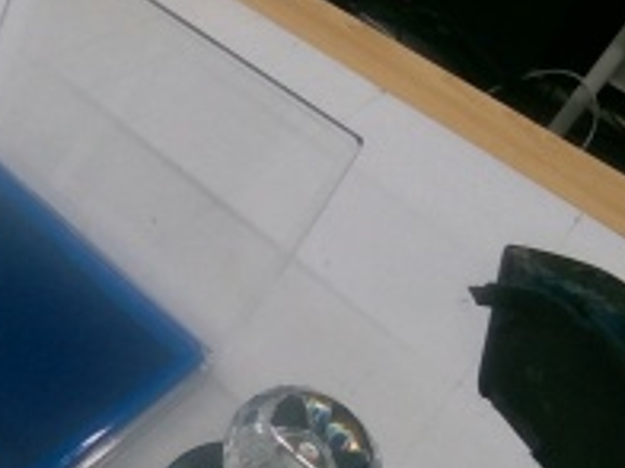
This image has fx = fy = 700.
the spot at pixel <221, 390>/the spot at pixel <562, 103> closer to camera: spot at pixel <221, 390>
the spot at pixel <406, 192>/the spot at pixel <180, 135> closer to camera: spot at pixel <180, 135>
the spot at pixel <62, 358>/the spot at pixel <502, 396> closer to camera: spot at pixel <502, 396>
the spot at pixel <151, 437> depth estimate (centimetres): 21
